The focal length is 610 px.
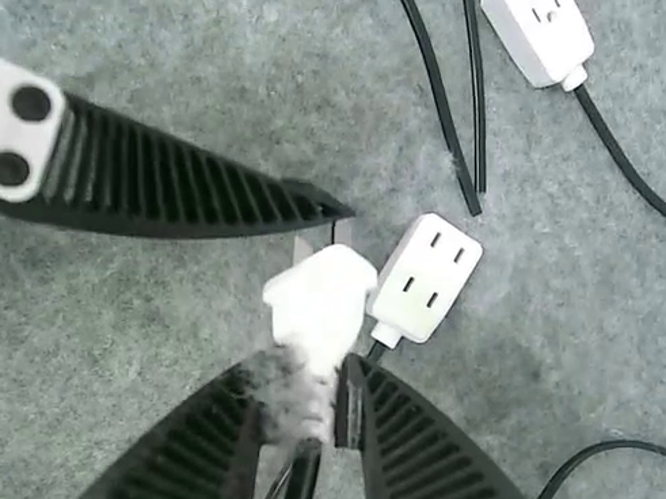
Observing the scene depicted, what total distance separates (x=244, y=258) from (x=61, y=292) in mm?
70

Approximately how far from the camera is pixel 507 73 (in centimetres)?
28.4

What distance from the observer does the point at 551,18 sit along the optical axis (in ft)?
0.879

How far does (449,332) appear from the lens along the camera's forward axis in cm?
27.1

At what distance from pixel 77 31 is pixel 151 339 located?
0.123 meters

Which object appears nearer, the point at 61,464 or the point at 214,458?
the point at 214,458

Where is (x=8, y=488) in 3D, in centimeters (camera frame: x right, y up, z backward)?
(-12.1, -8.9, -23.1)

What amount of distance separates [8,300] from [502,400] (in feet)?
0.685

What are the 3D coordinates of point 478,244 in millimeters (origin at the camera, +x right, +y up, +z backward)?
(66, 2, -276)

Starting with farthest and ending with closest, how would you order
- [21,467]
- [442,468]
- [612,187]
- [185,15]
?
[612,187]
[185,15]
[21,467]
[442,468]

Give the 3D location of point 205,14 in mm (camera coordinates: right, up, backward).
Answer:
(-52, 96, -256)

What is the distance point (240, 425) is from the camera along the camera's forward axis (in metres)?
0.106

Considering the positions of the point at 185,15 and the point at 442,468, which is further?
the point at 185,15

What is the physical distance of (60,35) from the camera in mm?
243

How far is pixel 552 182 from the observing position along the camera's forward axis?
0.286m

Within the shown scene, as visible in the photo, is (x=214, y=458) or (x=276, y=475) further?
(x=276, y=475)

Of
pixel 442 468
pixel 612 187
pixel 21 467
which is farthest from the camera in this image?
pixel 612 187

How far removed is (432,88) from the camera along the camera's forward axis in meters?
0.272

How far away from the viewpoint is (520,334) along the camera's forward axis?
27.8 cm

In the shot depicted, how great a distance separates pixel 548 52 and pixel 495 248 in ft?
0.292

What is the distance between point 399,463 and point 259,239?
0.551 feet

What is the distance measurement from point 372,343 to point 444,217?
0.213 ft

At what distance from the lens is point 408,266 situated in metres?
0.249
